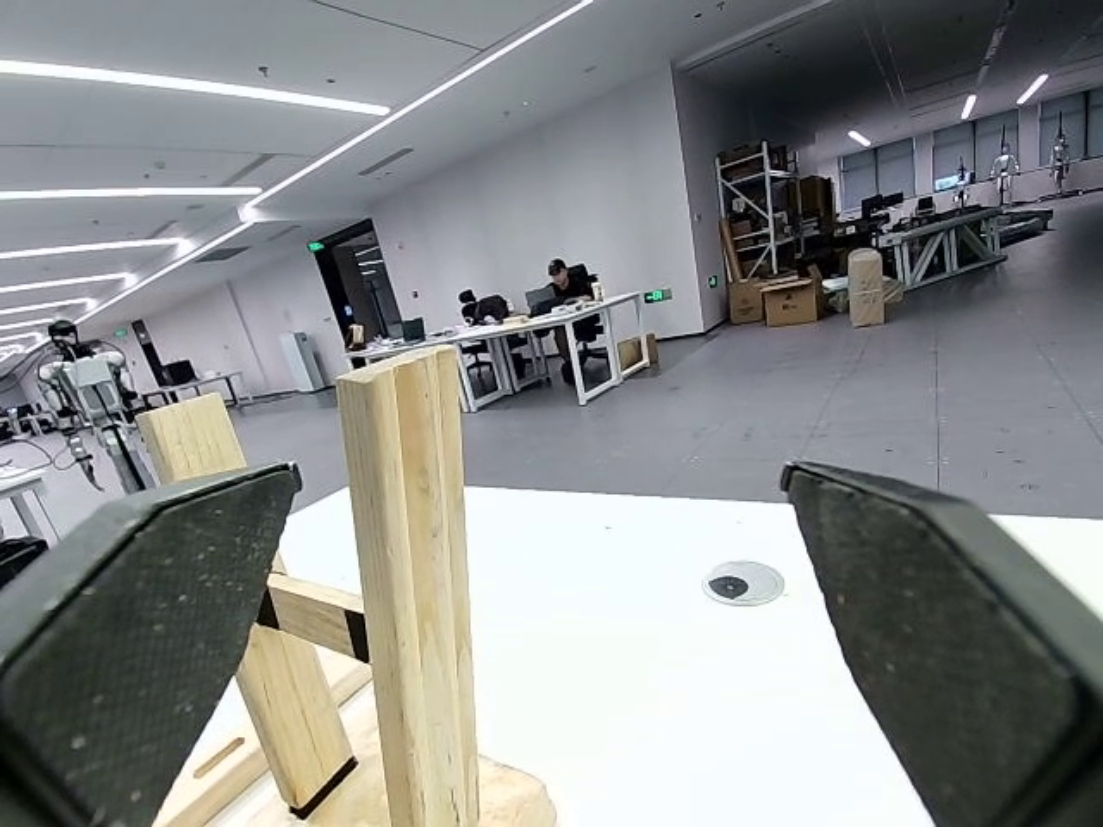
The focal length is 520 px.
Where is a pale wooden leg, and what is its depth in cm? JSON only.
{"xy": [400, 409], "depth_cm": 15.5}
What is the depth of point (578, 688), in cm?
33.9
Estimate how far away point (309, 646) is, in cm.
28.7
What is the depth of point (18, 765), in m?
0.060
